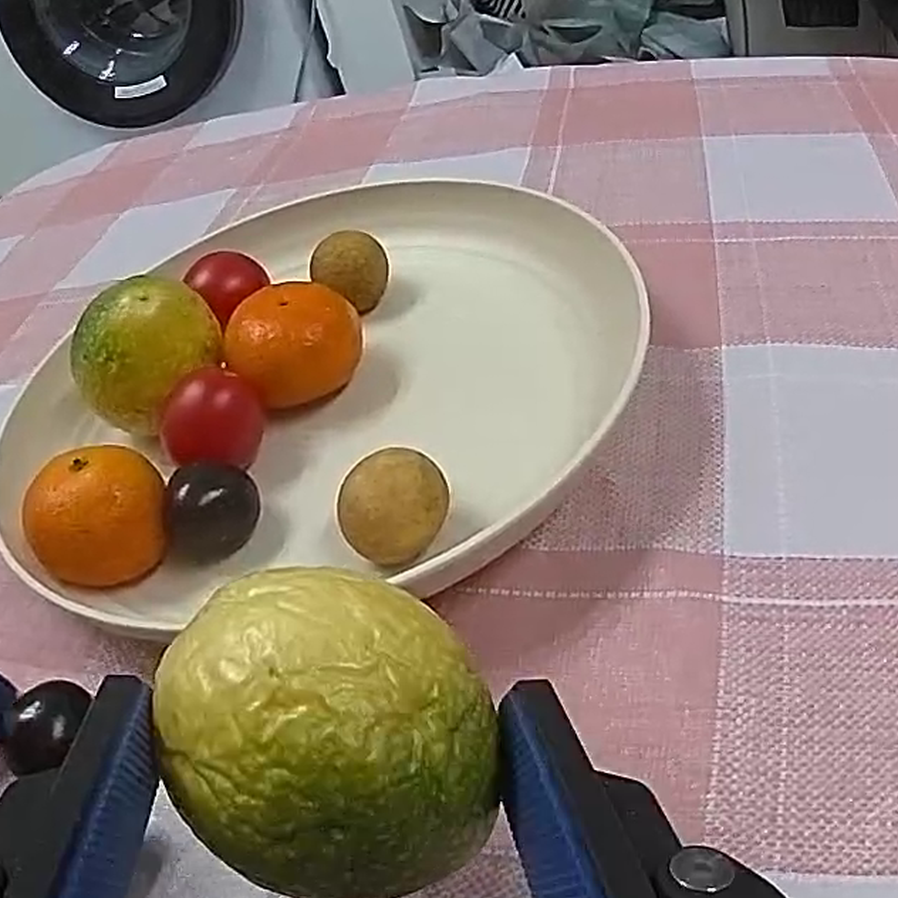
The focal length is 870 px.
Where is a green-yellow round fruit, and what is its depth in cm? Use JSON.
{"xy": [328, 723], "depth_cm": 10.4}
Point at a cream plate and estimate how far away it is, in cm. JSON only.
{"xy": [510, 326], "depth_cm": 25.8}
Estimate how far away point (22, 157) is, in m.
1.702
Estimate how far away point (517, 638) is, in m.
0.187
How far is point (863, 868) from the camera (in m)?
0.124
